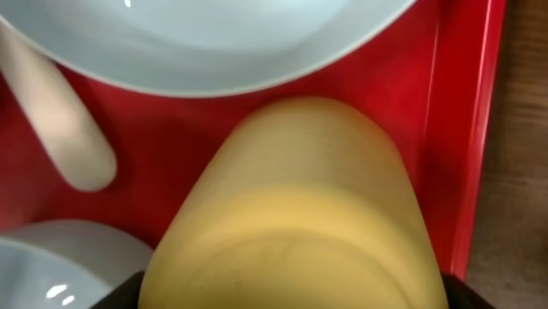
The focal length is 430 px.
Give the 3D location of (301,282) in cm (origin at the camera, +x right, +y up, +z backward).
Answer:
(0.5, -2.1, -7.2)

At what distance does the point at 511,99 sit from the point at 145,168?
135 millimetres

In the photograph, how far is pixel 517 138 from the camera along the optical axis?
5.68 inches

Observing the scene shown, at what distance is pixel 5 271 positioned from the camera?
175mm

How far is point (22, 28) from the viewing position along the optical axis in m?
0.141

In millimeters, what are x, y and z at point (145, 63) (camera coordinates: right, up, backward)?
(-44, 31, -147)

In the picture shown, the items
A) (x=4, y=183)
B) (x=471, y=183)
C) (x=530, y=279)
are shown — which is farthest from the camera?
(x=4, y=183)

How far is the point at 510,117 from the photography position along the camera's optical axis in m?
0.143

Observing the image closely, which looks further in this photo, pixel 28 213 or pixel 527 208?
pixel 28 213

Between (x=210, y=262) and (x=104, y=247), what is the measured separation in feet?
0.282

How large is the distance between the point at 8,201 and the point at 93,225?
0.043m

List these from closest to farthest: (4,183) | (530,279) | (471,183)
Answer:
(471,183)
(530,279)
(4,183)

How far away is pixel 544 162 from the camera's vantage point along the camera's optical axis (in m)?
0.144

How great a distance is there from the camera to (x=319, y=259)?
2.81 inches

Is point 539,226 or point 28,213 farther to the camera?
point 28,213

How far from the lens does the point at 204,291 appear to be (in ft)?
0.241

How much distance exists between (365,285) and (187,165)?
0.104 meters

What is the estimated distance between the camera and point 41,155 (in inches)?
6.70

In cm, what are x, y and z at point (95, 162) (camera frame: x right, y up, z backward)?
(-6.5, -0.3, -15.9)

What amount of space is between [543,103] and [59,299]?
20.0 centimetres

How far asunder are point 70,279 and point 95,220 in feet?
0.091

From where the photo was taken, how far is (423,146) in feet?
0.485
